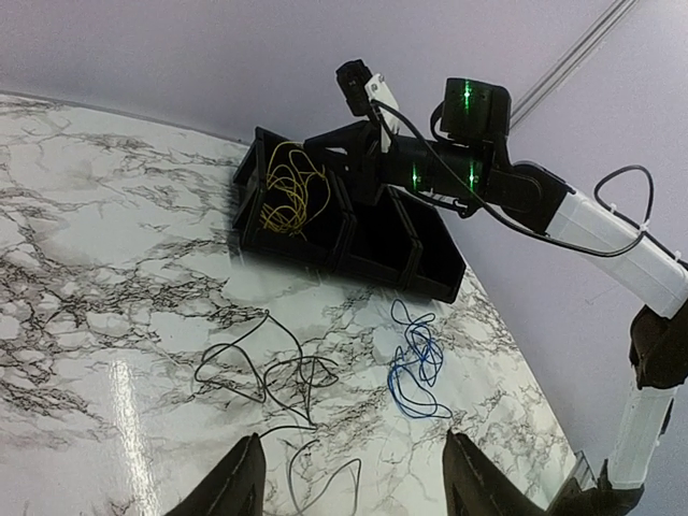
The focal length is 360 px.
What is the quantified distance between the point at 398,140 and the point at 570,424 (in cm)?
69.4

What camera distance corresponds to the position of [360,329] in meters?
0.45

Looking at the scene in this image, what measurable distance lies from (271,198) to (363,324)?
0.22 m

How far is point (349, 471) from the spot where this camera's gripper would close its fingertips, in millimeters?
256

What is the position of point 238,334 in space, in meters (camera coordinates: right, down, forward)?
(-0.108, 0.067, 0.334)

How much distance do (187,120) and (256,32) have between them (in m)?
0.18

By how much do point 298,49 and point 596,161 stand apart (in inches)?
25.44

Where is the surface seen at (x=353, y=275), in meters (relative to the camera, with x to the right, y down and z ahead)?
(0.003, 0.013, 0.460)

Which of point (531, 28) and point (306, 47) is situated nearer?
point (306, 47)

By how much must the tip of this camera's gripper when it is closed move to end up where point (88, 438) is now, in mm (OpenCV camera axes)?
(-188, 70, 99)

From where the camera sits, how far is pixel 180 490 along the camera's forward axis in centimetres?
21.0

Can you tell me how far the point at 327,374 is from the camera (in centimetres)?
36.9

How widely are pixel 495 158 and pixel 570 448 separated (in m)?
0.62

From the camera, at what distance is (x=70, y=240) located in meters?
0.27

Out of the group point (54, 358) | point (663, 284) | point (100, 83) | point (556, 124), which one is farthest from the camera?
point (556, 124)

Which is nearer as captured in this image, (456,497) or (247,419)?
(456,497)

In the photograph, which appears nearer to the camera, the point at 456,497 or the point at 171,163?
the point at 456,497

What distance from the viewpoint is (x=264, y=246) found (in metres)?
0.39

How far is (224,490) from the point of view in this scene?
6.3 cm

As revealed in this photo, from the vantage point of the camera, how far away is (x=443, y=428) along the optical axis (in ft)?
1.37

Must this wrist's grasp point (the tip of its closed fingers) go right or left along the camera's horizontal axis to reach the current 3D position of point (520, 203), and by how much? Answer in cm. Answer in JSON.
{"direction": "right", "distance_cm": 16.0}

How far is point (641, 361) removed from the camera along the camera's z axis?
0.986 feet

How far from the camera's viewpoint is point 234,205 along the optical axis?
17.71 inches

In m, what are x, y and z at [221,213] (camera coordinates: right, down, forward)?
(-0.159, -0.064, 0.426)

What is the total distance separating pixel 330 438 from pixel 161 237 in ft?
0.87

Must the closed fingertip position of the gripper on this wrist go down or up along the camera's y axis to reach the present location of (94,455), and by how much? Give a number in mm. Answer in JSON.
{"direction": "down", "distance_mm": 80}

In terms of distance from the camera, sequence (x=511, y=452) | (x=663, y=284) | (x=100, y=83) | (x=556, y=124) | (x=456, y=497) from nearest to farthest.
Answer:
(x=456, y=497) → (x=663, y=284) → (x=100, y=83) → (x=511, y=452) → (x=556, y=124)
